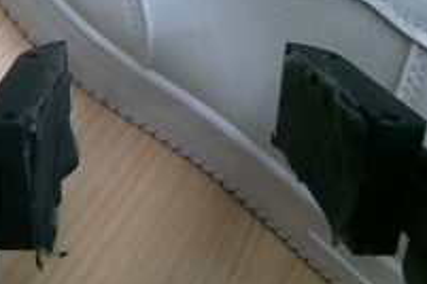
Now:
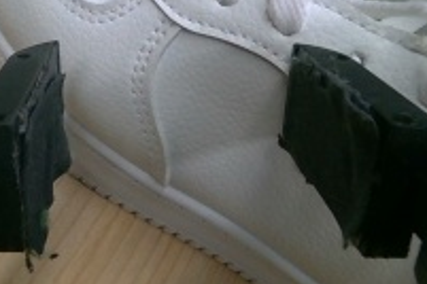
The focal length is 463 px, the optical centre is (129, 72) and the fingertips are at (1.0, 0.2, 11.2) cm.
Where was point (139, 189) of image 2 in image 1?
[123, 75]
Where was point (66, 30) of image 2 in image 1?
out of view
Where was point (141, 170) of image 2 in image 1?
[124, 52]
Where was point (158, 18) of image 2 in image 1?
out of view
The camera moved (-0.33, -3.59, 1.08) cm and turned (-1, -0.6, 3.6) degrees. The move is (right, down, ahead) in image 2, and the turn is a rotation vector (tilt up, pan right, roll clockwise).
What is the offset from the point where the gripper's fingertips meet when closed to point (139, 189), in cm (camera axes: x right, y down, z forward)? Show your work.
Same point in image 1: (123, 75)
Lens distortion: small
With the camera's turn undone = (123, 75) rotated by (1, 0.6, -3.6) degrees = (128, 67)
Disparity in y = 67 − 189 = -122 px
Pixels from centre = 67 − 72 = -5 px
Depth = (focal length × move down − pixels from centre × move ahead) / disparity = (463 × (-3.59) − (-5) × 1.08) / (-122) = (-1662.17 − (-5.4)) / (-122) = -1656.77 / (-122) = 13.6 cm
Right of the camera = (x − centre x) × depth / focal length = (139 − 129) × 13.6 / 463 = 0.3 cm
Down from the camera = (y − centre y) × depth / focal length = (189 − 72) × 13.6 / 463 = 3.4 cm
Offset = (right, down, depth) − fingertips = (0.3, 3.4, 13.6) − (1.0, 0.2, 11.2) = (-0.7, 3.2, 2.4) cm
If I closed now, would that point be between the fingertips? no
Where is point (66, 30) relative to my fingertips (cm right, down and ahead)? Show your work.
Same point in image 1: out of view, so can't triangulate
Estimated depth ≈ 12.6 cm
Right of the camera = (x − centre x) × depth / focal length = (66 − 129) × 12.6 / 463 = -1.7 cm
Down from the camera = (y − centre y) × depth / focal length = (30 − 72) × 12.6 / 463 = -1.1 cm
Offset = (right, down, depth) − fingertips = (-1.7, -1.1, 12.6) − (1.0, 0.2, 11.2) = (-2.7, -1.3, 1.4) cm
If I closed now, would that point be between the fingertips? no
